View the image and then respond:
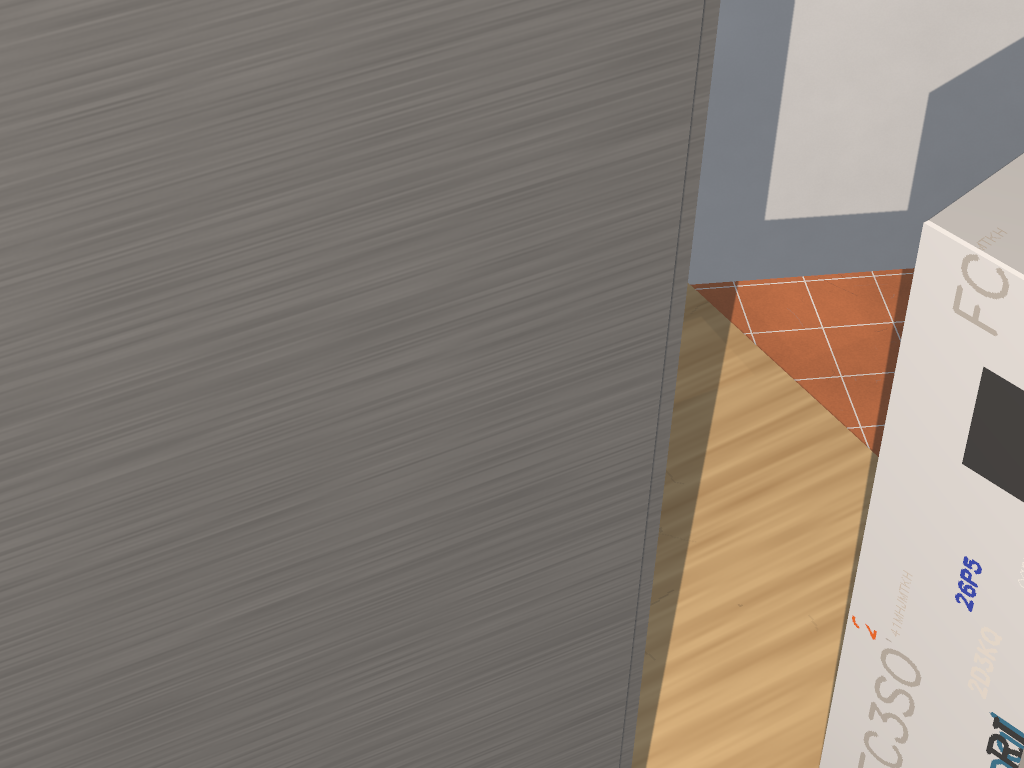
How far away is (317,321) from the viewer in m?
0.504

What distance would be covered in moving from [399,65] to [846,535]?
1.366 feet

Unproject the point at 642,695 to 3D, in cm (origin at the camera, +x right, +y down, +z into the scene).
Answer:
(4.0, 9.5, 79.9)

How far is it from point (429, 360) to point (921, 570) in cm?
21.8

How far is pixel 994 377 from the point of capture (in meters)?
0.642

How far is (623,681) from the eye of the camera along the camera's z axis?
2.080 ft

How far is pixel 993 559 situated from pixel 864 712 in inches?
3.48

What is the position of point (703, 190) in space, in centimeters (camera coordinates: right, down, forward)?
(8.9, -9.0, 120.8)

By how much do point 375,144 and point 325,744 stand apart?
6.52 inches

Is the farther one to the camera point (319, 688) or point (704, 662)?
point (704, 662)

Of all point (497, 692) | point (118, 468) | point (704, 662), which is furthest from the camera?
point (704, 662)

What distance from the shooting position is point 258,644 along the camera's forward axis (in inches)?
21.87

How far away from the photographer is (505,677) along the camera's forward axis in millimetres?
608

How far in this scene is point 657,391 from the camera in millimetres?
570

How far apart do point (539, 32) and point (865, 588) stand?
27.7cm

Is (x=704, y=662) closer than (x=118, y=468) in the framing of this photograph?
No

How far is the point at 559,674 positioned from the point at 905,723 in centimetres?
15.4

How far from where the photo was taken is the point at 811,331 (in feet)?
3.057

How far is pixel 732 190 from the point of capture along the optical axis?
1.211 metres

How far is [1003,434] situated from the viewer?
0.650 m

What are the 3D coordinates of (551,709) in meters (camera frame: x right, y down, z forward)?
(0.009, 0.078, 0.626)

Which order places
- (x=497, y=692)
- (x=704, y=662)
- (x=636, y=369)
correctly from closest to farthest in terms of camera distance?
1. (x=636, y=369)
2. (x=497, y=692)
3. (x=704, y=662)

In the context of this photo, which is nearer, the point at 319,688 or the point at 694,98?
the point at 694,98
